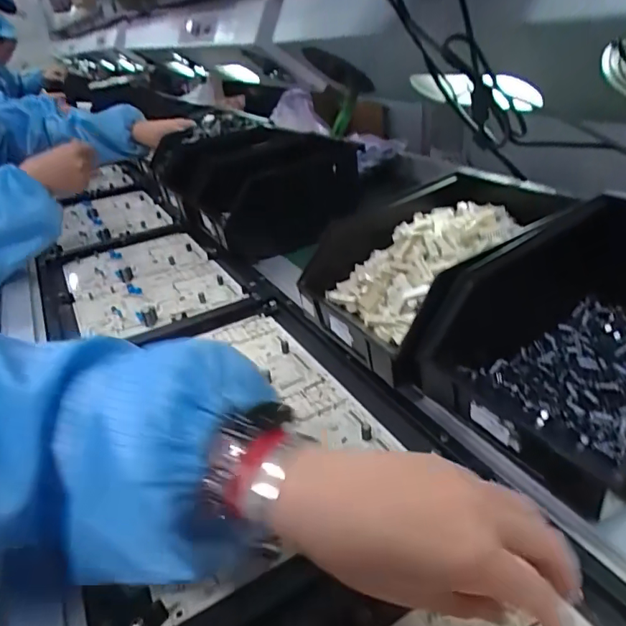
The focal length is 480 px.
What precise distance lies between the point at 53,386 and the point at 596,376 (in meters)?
0.397

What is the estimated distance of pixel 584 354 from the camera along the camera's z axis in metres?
0.412

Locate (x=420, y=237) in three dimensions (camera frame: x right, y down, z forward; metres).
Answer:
(0.106, -0.074, 0.472)

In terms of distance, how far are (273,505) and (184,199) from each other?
68.6 centimetres

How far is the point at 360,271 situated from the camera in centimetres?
48.9

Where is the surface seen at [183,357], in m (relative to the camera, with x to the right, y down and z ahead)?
(-0.067, 0.023, 0.247)

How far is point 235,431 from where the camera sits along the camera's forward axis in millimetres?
227

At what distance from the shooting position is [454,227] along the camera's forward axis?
46.6 centimetres

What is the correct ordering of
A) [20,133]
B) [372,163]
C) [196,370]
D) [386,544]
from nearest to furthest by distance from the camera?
[386,544] < [196,370] < [372,163] < [20,133]

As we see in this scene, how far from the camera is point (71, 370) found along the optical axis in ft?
0.875

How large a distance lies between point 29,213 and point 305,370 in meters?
0.531

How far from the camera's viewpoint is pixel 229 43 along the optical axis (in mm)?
949

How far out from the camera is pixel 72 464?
24.5 cm

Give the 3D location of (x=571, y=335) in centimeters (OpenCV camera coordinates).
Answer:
(23.1, 2.0, 42.8)

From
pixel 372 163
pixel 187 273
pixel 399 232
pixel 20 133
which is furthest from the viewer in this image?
pixel 20 133

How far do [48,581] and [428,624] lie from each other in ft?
0.749

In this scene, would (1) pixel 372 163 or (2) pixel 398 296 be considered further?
(1) pixel 372 163

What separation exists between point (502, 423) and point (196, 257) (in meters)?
0.563

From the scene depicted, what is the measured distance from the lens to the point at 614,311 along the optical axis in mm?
434

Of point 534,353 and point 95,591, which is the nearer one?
point 95,591

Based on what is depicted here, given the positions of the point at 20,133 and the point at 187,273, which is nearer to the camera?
the point at 187,273

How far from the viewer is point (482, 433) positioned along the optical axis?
0.328 meters

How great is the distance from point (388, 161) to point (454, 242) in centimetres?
48.5
